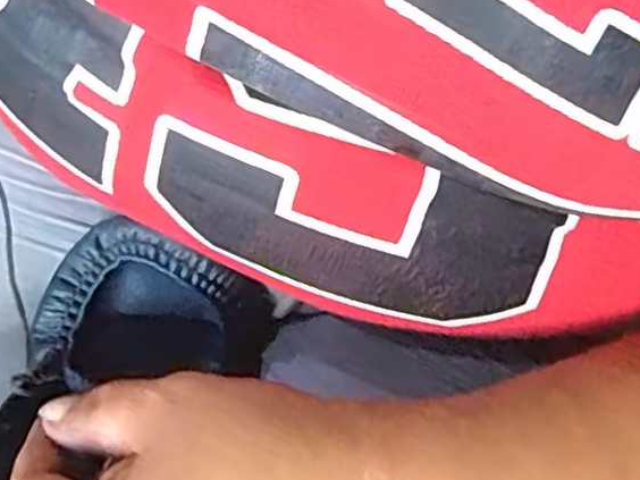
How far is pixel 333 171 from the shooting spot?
0.188 meters

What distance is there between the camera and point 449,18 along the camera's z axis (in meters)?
0.126

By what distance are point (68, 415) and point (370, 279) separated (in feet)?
0.359

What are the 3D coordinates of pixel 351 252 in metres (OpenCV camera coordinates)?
(0.008, 0.003, 0.204)

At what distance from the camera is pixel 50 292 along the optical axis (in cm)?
28.7

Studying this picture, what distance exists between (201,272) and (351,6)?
15.8cm

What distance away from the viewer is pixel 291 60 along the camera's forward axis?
0.151 meters

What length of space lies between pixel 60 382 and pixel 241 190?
119 millimetres

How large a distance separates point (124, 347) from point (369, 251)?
0.136m

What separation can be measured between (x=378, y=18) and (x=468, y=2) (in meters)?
0.017

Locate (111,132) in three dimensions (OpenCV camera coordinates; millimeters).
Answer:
(-60, -31, 203)

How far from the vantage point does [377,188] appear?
0.188 m

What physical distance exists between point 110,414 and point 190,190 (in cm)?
7.5

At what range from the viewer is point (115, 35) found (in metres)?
0.181

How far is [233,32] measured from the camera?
153mm

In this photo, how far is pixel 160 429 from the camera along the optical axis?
8.34 inches

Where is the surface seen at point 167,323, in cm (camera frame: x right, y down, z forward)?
(-6.2, 3.3, 29.8)

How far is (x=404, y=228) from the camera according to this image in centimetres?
19.7
